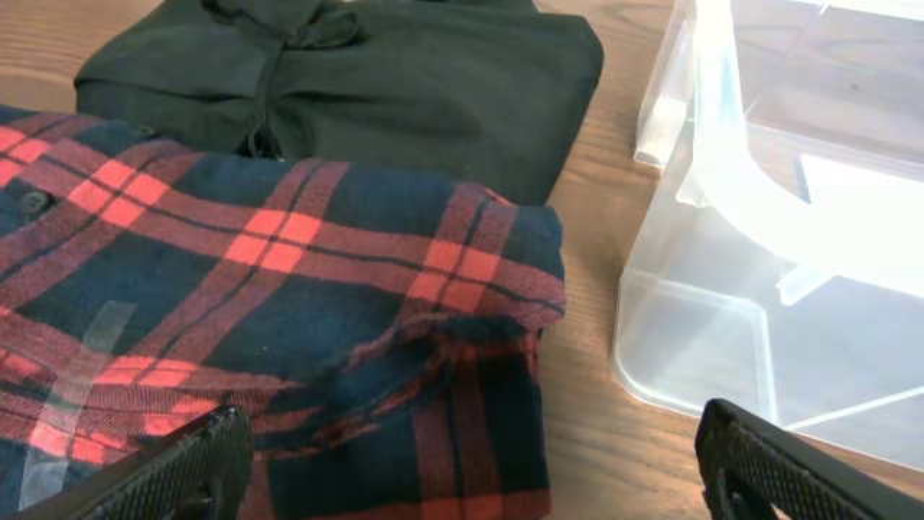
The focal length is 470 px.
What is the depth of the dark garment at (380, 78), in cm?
27.9
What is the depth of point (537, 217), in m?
0.198
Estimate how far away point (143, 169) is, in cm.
21.6
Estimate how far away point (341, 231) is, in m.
0.197
